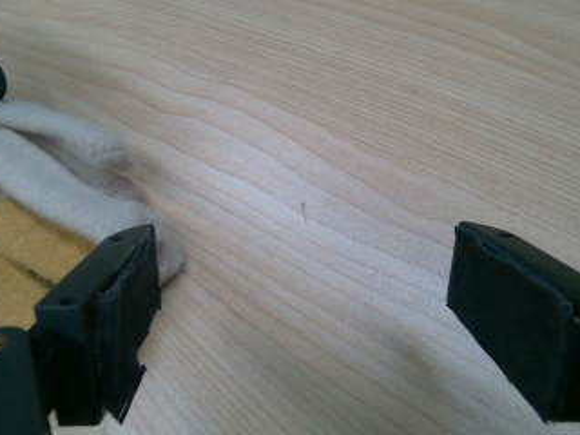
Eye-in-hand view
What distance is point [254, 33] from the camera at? 21.9 centimeters
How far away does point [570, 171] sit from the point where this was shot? 15.4 centimeters
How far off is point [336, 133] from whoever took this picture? 17.5 centimeters
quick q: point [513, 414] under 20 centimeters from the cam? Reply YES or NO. YES
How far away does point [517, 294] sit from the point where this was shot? 7.4 centimeters
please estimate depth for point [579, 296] 6.4 centimeters
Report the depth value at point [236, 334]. 13.3 centimeters
